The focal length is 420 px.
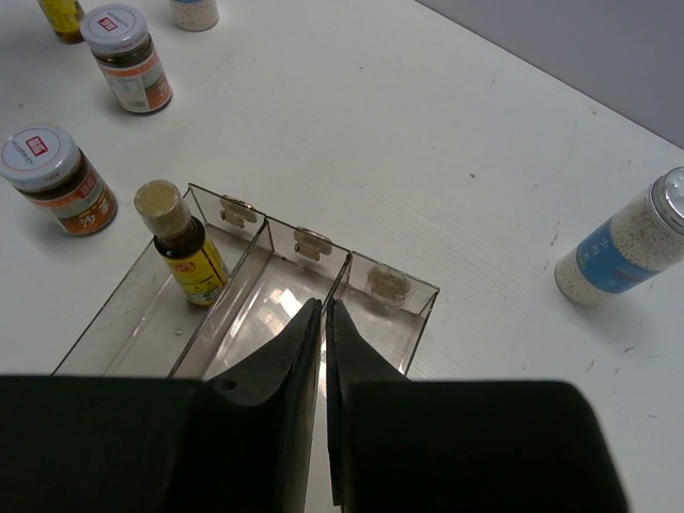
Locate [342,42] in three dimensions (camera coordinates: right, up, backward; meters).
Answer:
(0.000, 0.297, -0.561)

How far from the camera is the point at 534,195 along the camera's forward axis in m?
0.47

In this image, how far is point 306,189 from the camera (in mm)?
455

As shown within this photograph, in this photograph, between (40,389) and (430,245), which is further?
(430,245)

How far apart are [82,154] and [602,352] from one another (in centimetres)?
51.0

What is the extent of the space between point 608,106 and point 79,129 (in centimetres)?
64.9

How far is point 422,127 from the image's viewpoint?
1.649ft

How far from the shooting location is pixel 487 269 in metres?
0.42

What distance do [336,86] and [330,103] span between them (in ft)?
0.10

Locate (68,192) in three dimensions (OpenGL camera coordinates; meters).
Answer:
(-0.239, 0.061, -0.361)

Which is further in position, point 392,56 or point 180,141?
point 392,56

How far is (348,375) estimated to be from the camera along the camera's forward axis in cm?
8.2

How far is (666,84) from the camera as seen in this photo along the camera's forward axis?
1.571 ft

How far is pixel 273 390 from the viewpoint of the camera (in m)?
0.07

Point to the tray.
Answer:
(418, 326)

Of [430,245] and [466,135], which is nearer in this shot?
[430,245]

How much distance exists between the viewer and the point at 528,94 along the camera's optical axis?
1.765 feet

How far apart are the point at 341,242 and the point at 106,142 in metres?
0.29
